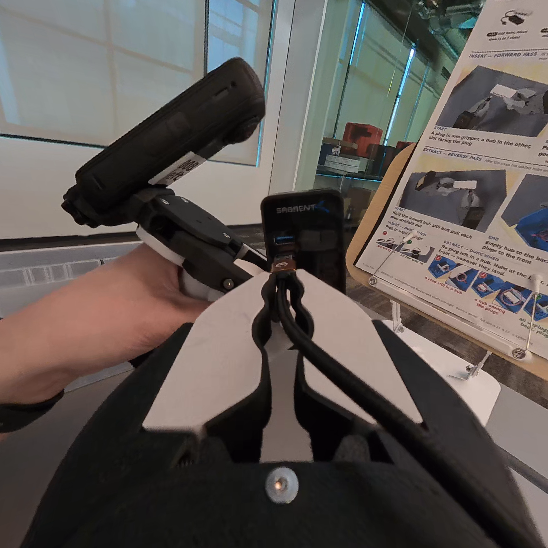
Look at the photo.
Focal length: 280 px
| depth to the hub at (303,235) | 0.6 ft |
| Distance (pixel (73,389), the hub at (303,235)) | 1.1 ft |
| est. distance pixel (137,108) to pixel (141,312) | 9.7 ft |
